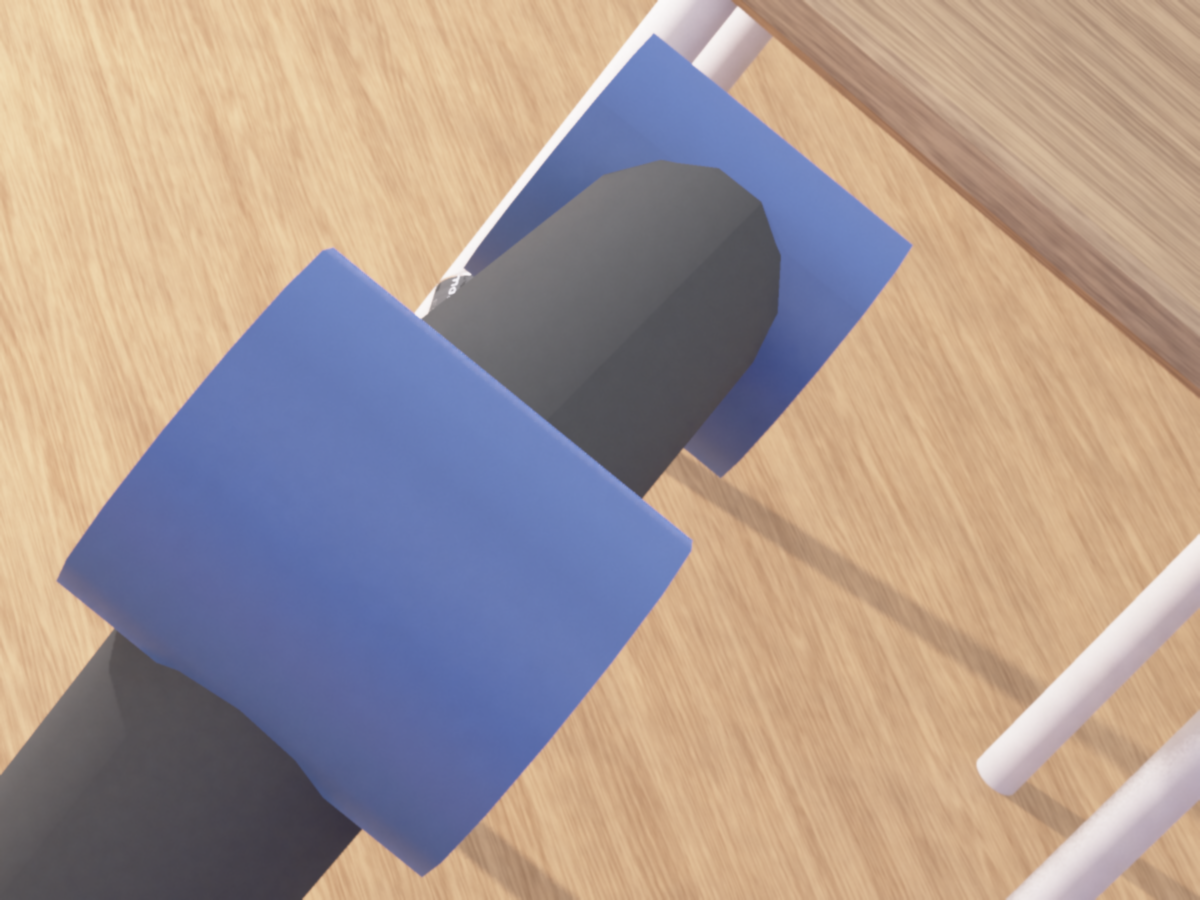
For pixel (726, 447) versus pixel (632, 406), the deeper object is pixel (726, 447).
Relative to the camera, pixel (875, 228) sits at a depth of 108.9 cm.
The distance between the camera and pixel (535, 202) comes out to 106.6 cm.
The direct distance between pixel (726, 447) and pixel (57, 610) works out to 68.6 cm.
Of the pair pixel (1098, 138) and pixel (149, 672), the one farther out is pixel (1098, 138).
